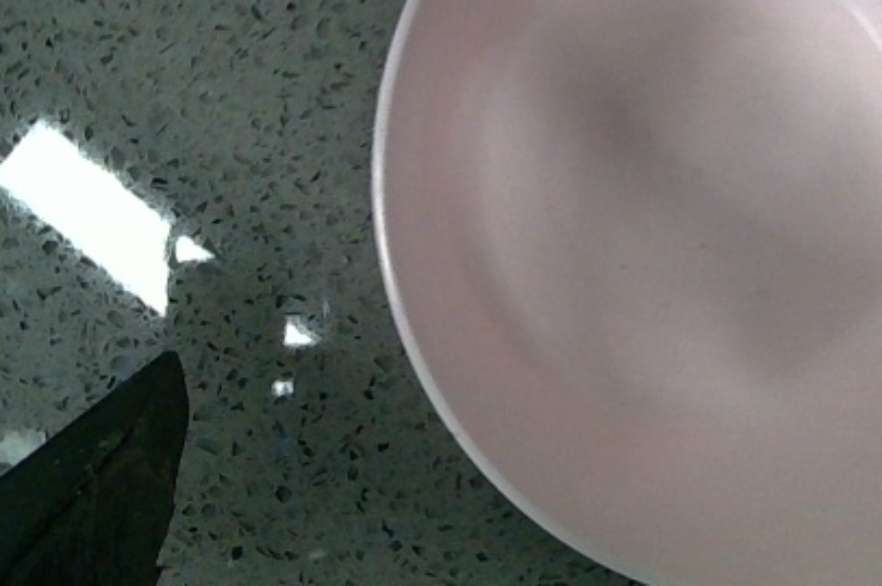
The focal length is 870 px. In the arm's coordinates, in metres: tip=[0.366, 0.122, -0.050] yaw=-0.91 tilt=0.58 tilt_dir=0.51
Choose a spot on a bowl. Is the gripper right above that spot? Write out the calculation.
Bowl: at (765, 100)
Spot straight below the gripper: (471, 327)
Error right in the picture ≈ 0.057 m
Error up in the picture ≈ 0.042 m
Picture right, in the arm's axes = (cos(yaw), sin(yaw)) = (cos(-0.91), sin(-0.91)) = (0.614, -0.790)
Picture up, in the arm's axes = (-sin(yaw), cos(yaw)) = (0.790, 0.614)
Move = error right · picture right + error up · picture up = 0.057 · (0.614, -0.790) + 0.042 · (0.790, 0.614) = (0.068, -0.019) m
New position = tip + move = (0.366, 0.122) + (0.068, -0.019) = (0.434, 0.103) m
Length of the move = √(0.068² + (-0.019)²) = 0.071 m
Lined up (within 0.02 m)? 0.071 ≥ 0.02, so no
